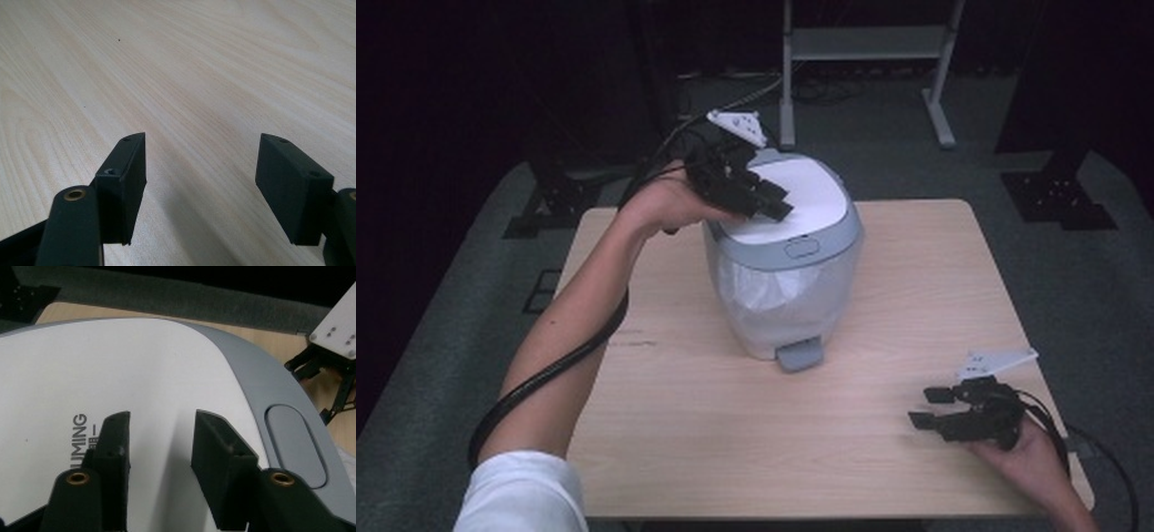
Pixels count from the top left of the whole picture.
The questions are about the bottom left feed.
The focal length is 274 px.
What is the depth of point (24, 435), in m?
0.126
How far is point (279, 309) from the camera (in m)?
1.496
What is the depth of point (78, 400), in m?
0.123
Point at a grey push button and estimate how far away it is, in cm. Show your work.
Position in the image: (295, 446)
Opposite edges: (277, 406), (311, 484)
Apparent size = sqrt((311 - 277)^2 + (484 - 406)^2) = 85 px
Real size ≈ 3.8 cm
Distance = focal length * real size / apparent size = 274 * 3.8 / 85 = 12.2 cm
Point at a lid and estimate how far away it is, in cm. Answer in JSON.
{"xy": [9, 403], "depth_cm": 13.7}
